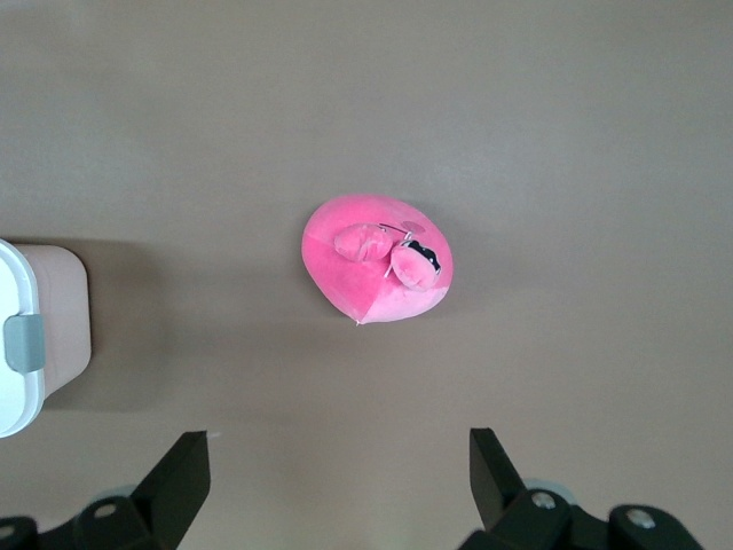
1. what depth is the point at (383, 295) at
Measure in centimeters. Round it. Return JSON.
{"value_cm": 48}
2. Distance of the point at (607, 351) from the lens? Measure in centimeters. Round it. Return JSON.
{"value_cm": 63}
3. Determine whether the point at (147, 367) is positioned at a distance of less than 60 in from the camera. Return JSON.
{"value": true}
